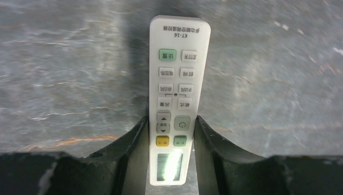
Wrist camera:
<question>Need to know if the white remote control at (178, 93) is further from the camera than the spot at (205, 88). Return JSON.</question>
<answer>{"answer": false}</answer>
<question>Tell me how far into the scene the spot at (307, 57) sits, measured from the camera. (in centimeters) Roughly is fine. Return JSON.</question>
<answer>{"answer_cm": 14}</answer>
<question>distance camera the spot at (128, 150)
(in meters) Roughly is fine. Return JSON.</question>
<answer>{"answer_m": 0.08}</answer>
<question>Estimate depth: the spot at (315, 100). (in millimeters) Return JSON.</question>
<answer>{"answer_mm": 165}</answer>
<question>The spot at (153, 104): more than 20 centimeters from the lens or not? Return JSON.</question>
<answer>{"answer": false}</answer>
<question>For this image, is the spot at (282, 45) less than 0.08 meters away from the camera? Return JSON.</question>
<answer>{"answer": false}</answer>
